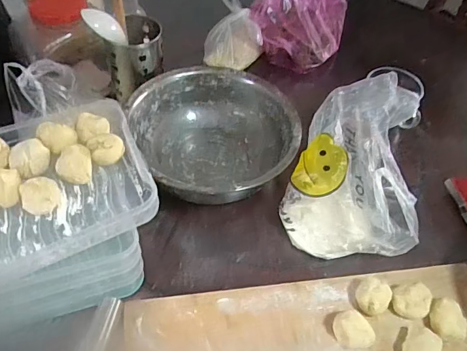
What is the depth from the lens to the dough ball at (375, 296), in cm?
58.1
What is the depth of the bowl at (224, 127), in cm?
74.1
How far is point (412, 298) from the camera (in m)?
0.56
